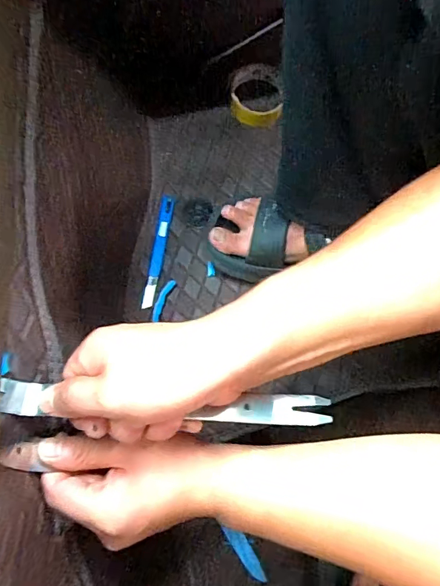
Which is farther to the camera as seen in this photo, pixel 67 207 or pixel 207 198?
pixel 207 198

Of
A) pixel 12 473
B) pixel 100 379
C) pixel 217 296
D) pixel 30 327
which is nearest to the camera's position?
pixel 100 379

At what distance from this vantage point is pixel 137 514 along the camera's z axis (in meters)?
0.287

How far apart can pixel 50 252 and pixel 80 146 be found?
13.5cm

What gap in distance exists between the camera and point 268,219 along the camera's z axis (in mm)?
528

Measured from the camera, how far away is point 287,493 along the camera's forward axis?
0.974 feet

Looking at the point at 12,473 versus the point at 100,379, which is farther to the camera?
the point at 12,473

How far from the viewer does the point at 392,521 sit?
0.271 m

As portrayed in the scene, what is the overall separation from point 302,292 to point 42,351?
0.194m

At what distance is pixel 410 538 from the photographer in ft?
0.864

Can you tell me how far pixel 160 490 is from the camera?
11.58 inches

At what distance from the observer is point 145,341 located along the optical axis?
0.871 ft

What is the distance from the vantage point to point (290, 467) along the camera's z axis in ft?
1.000

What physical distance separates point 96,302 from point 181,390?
31.0cm

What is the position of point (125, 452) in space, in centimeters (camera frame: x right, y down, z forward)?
(-6.8, 11.4, 30.8)

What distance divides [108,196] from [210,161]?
158 millimetres

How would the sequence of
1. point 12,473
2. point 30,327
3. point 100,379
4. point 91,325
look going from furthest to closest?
1. point 91,325
2. point 30,327
3. point 12,473
4. point 100,379

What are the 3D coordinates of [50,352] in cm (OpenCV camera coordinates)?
(-12.8, 4.5, 32.6)

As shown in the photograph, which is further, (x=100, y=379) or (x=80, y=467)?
(x=80, y=467)

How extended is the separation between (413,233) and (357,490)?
6.72 inches

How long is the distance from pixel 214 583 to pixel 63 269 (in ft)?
1.389

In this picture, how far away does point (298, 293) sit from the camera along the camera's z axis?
269mm

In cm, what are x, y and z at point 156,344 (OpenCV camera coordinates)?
(-3.9, 3.2, 26.5)
